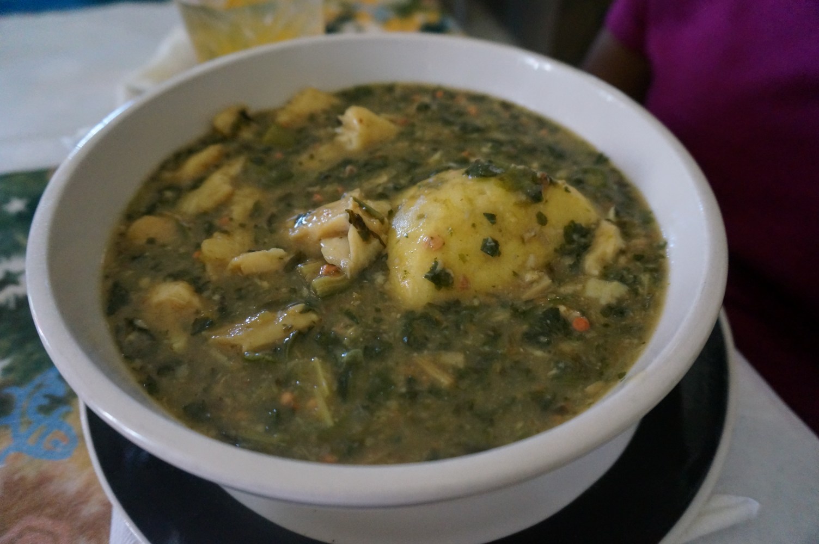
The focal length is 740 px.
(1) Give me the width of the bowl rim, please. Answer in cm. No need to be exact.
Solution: 15
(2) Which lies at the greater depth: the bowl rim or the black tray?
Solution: black tray
